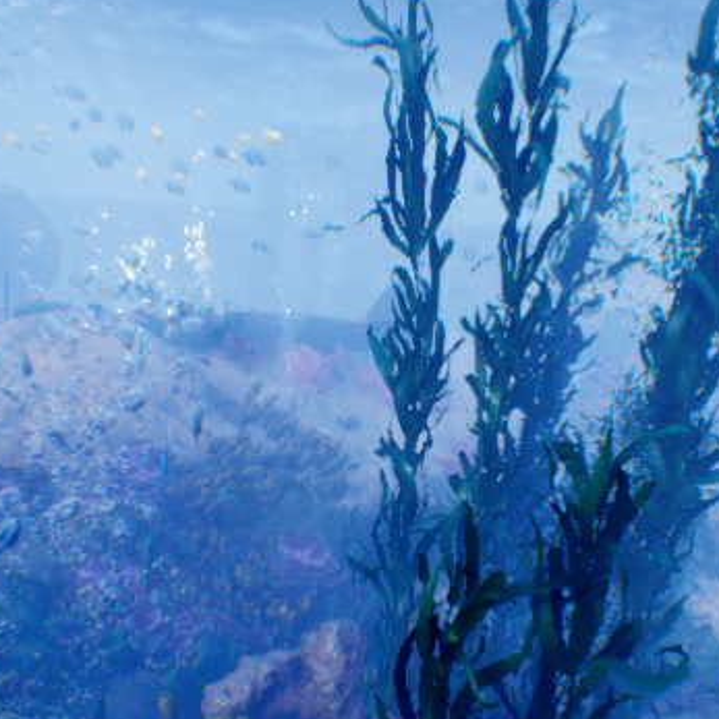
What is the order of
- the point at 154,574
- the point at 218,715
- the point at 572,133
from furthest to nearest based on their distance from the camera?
the point at 572,133, the point at 154,574, the point at 218,715

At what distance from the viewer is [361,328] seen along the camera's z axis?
19369 mm

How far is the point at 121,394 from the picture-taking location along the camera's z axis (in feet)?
41.5

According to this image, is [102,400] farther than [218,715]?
Yes

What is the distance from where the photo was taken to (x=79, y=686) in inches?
317

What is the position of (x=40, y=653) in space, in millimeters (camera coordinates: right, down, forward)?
(-3943, 3689, 8024)

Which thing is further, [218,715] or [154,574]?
[154,574]

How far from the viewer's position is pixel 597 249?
34566mm

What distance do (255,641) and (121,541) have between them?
3.23 metres

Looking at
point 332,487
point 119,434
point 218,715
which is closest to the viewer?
point 218,715

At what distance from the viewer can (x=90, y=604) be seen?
927cm

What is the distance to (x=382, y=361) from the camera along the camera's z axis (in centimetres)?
626

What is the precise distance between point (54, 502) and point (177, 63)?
101 feet

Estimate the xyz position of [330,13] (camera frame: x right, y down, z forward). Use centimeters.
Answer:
(-89, -1166, 2506)

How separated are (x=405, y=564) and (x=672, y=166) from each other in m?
61.0

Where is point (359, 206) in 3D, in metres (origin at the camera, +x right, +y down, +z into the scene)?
(0.13, -8.11, 38.38)

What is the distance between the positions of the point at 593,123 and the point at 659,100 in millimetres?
8314

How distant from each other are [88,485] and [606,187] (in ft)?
30.1

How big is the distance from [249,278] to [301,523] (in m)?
24.4

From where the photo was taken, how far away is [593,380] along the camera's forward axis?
64.1ft

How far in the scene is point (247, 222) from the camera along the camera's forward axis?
38269mm

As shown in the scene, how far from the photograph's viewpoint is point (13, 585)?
344 inches

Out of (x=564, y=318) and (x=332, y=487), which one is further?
(x=332, y=487)
